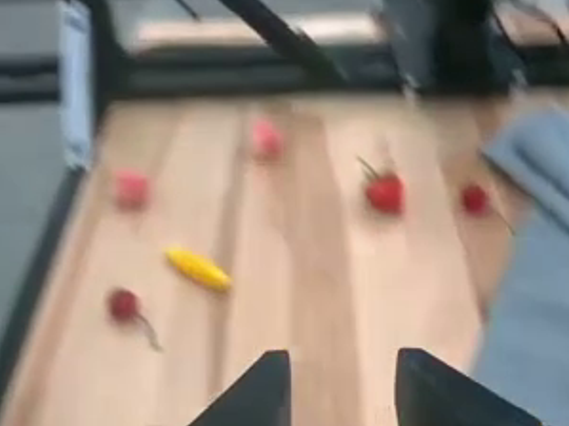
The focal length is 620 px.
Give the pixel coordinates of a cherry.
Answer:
(126, 307)

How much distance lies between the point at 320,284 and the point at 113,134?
0.283 m

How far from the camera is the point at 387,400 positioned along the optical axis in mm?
384

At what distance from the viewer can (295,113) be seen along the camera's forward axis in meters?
0.633

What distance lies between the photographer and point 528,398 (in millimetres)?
380

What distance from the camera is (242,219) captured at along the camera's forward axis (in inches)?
20.33

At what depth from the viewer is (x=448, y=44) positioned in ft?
2.066

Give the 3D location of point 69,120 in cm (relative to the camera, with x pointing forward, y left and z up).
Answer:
(58.4, 20.1, 8.5)

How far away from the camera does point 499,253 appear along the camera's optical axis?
47.7 centimetres

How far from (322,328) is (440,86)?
12.51 inches

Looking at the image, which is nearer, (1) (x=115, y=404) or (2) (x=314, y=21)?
(1) (x=115, y=404)

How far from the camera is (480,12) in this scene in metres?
0.607

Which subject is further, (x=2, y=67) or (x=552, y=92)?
(x=2, y=67)

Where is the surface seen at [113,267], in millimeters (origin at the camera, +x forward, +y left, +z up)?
(482, 134, -43)

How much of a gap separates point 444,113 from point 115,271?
35.5cm

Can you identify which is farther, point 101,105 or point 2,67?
point 2,67

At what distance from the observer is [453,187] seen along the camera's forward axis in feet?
1.763

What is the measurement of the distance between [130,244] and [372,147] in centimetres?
23.9
